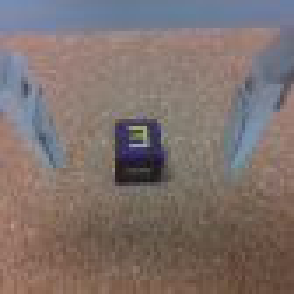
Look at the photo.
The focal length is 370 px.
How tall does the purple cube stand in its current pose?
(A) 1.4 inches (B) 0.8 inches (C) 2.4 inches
A
